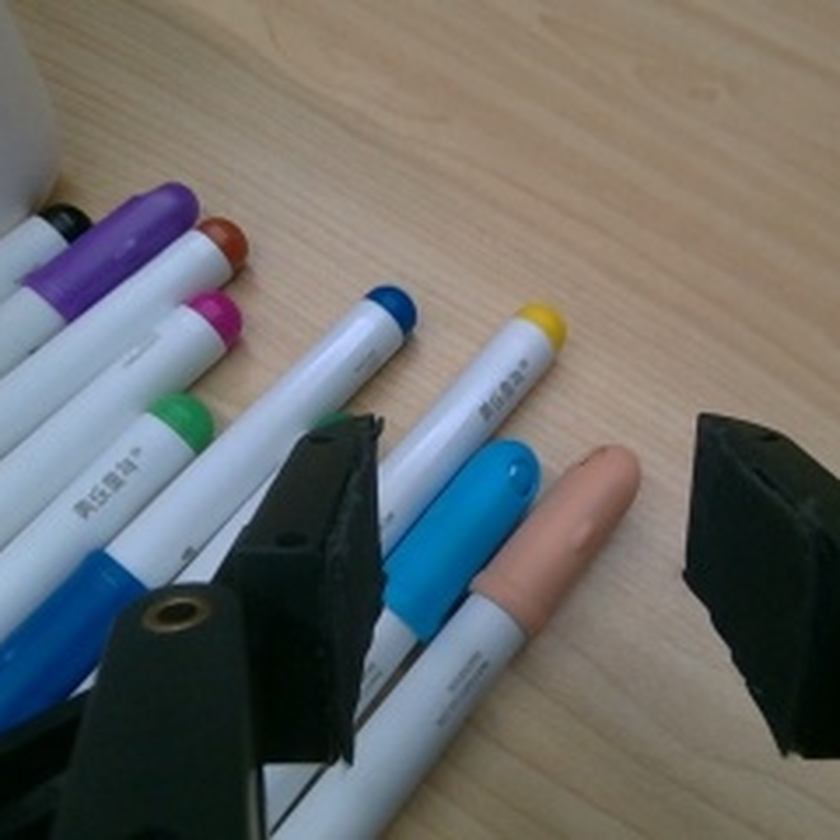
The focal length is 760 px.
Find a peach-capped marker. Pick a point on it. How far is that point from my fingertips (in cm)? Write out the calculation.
Where the fingertips would meet: pixel (531, 464), depth ≈ 11.2 cm
Peach-capped marker: pixel (554, 523), depth ≈ 16.1 cm
Forward = object depth − fingertip depth = 16.1 − 11.2 = 4.9 cm
Right of the fingertips ≈ 0.9 cm
Down from the fingertips ≈ 1.5 cm
Total distance = √(forward² + right² + down²) = √(4.9² + 0.9² + 1.5²) = 5.2 cm
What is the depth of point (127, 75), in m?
0.236
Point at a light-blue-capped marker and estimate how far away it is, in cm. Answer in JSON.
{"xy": [467, 526], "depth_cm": 15.9}
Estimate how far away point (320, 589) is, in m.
0.071
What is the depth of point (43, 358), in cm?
17.2
